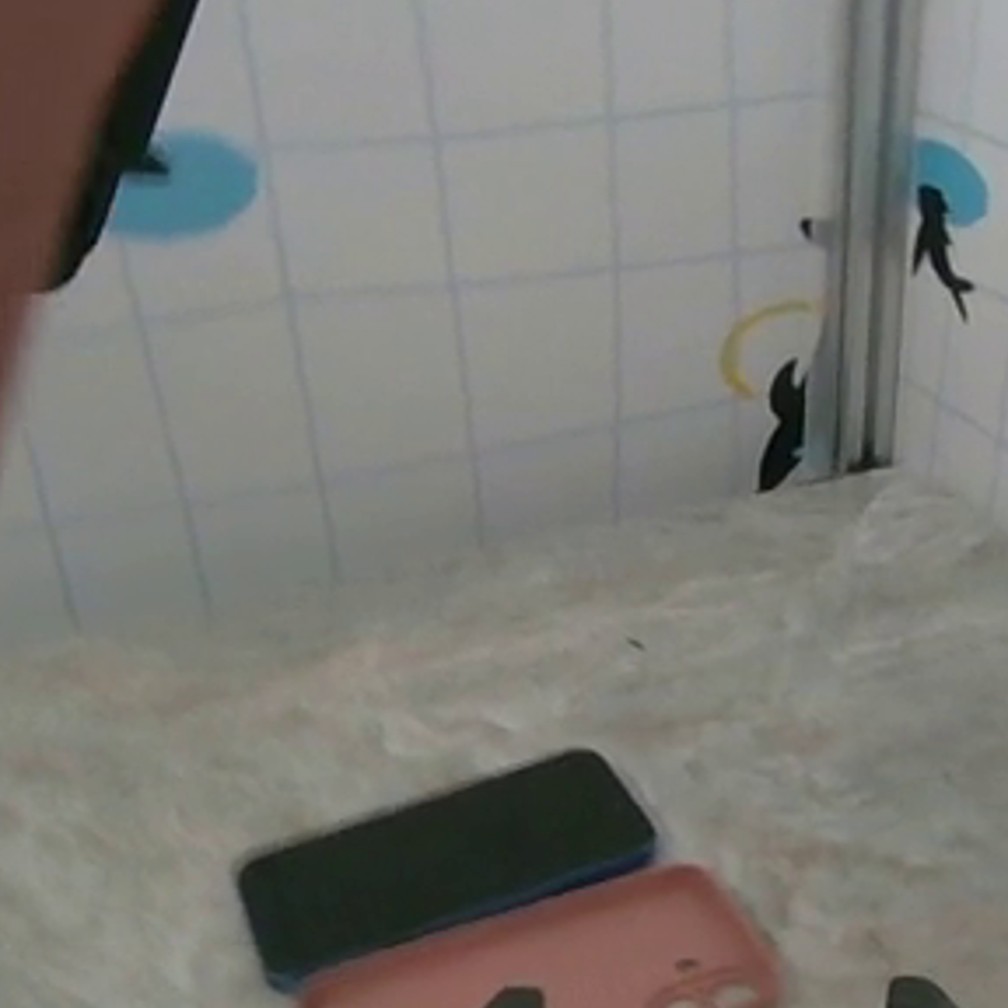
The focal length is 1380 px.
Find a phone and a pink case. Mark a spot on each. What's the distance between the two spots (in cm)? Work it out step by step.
Phone: at (523, 834), depth ≈ 51.2 cm
Pink case: at (649, 964), depth ≈ 46.2 cm
Difference in the image plane ≈ 5.9 cm
Depth difference = 51.2 - 46.2 = 5.0 cm
Straight-line distance = sqrt(difference in the image plane^2 + depth difference^2) = sqrt(5.9^2 + 5.0^2) = 7.7 cm
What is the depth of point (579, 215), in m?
0.733
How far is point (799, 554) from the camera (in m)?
0.718
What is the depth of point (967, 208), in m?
0.724
